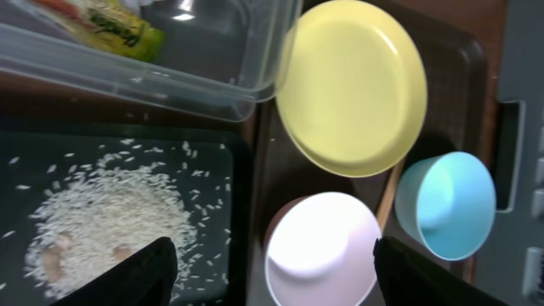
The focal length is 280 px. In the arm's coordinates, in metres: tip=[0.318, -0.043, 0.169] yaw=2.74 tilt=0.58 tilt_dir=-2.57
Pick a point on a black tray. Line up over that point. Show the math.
Black tray: pixel (35, 140)
Going straight down, the gripper lands at: (208, 190)
Gap right in the image ≈ -0.135 m
Gap up in the image ≈ 0.044 m
Image right, in the arm's axes = (cos(yaw), sin(yaw)) = (cos(2.74), sin(2.74)) = (-0.920, 0.391)
Image up, in the arm's axes = (-sin(yaw), cos(yaw)) = (-0.391, -0.920)
Move = gap right * image right + gap up * image up = -0.135 * (-0.920, 0.391) + 0.044 * (-0.391, -0.920) = (0.107, -0.093) m
Goal = tip + move = (0.318, -0.043) + (0.107, -0.093) = (0.425, -0.136) m
Length of the move = sqrt(0.107^2 + (-0.093)^2) = 0.142 m
Lined up before the move (within 0.02 m)? 0.142 >= 0.02, so no
